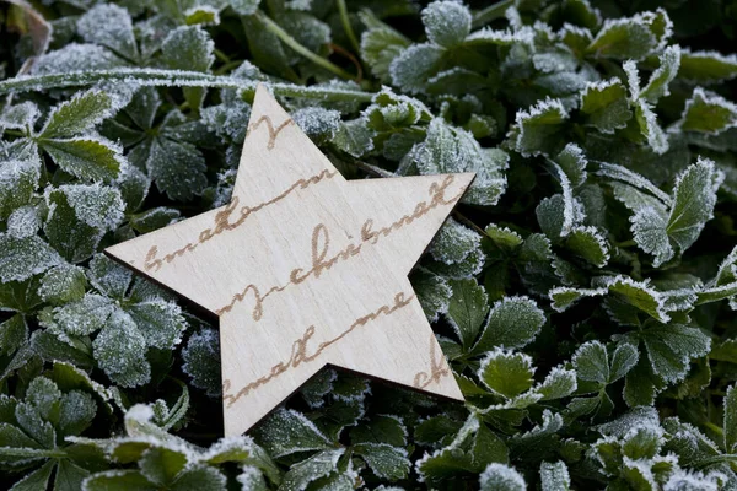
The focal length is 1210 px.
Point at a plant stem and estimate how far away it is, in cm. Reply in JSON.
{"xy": [301, 47], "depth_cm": 31.5}
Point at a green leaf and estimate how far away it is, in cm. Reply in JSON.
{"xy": [85, 156], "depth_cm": 27.0}
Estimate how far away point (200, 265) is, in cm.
25.6
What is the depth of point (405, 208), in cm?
26.4
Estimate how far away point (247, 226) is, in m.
0.261
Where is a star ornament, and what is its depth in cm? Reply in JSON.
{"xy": [305, 270], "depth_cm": 25.8}
